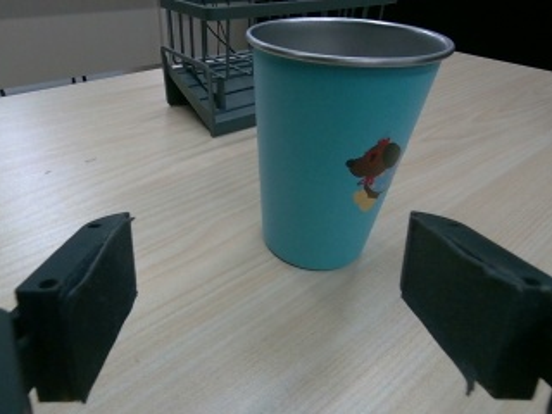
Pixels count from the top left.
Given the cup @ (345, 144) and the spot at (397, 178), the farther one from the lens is the spot at (397, 178).
